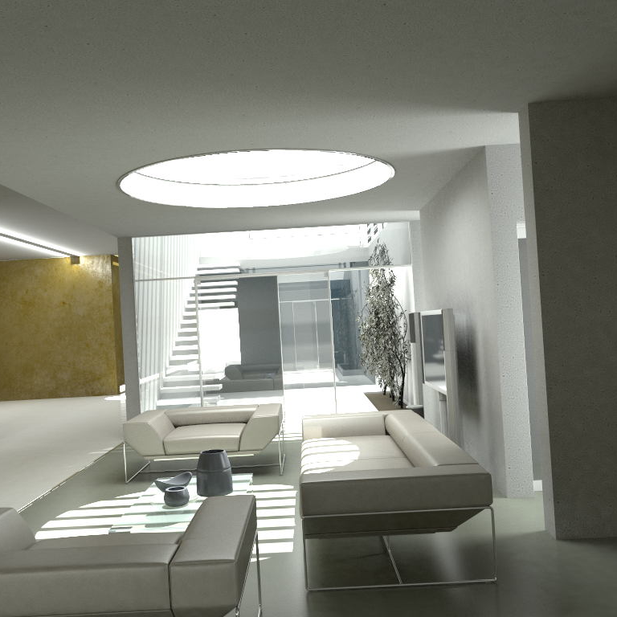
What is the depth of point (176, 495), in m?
4.91
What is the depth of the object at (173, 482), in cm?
535.4
